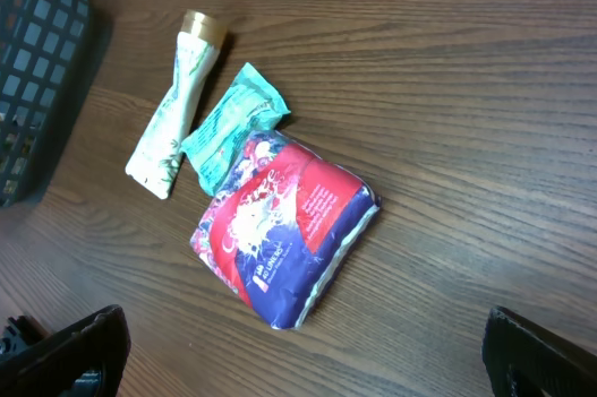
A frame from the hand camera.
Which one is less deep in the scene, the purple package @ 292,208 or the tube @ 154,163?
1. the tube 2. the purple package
2
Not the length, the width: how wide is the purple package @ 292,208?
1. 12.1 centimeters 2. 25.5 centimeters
1
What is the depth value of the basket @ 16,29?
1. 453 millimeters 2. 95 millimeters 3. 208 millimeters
1
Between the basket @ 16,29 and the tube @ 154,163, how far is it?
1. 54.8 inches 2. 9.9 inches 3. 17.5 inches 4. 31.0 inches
2
